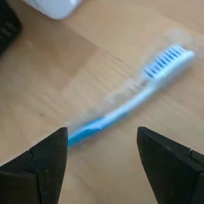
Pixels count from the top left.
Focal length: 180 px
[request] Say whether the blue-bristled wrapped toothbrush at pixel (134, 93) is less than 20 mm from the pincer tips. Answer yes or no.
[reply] No
